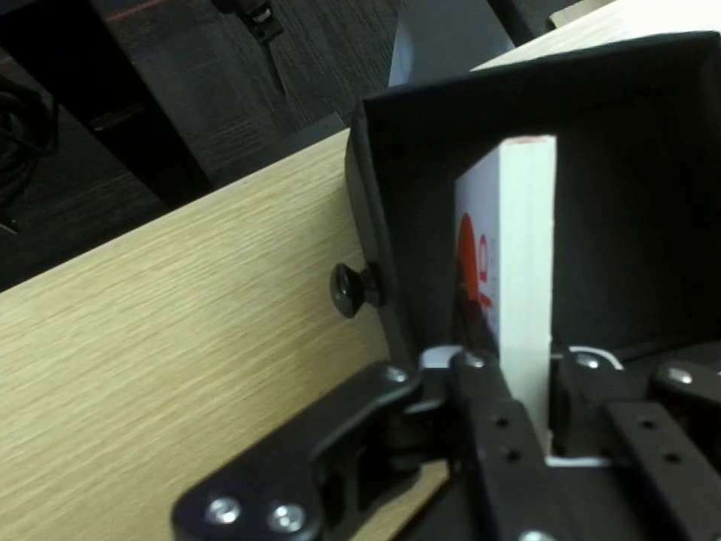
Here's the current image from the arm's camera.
Operator: What's the depth to point x=302, y=222?
1. 500 mm
2. 142 mm
3. 76 mm
4. 267 mm
Robot: 4. 267 mm
Operator: What's the depth to point x=572, y=144?
1. 465 mm
2. 166 mm
3. 278 mm
Robot: 3. 278 mm
Operator: What's the depth to point x=612, y=143?
1. 492 mm
2. 277 mm
Robot: 2. 277 mm
Operator: What's the depth to point x=271, y=134?
1. 1996 mm
2. 1080 mm
Robot: 2. 1080 mm
